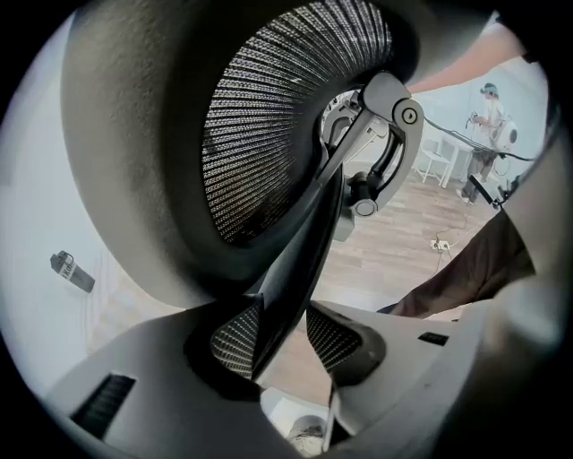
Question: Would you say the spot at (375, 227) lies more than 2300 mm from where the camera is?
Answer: No

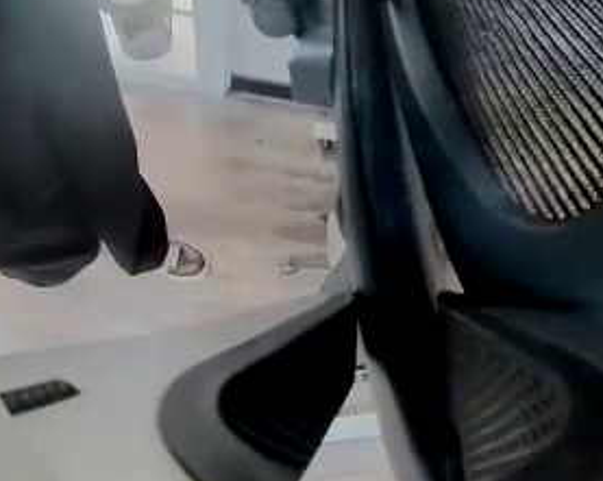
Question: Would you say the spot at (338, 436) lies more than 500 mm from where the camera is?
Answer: Yes

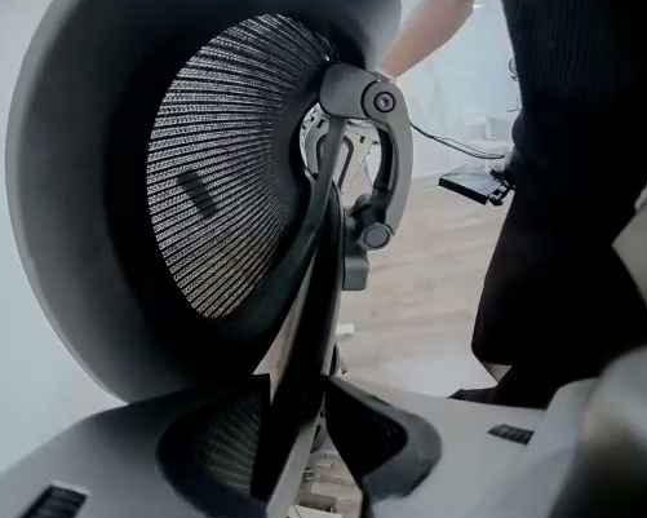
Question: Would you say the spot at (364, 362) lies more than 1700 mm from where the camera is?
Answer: No

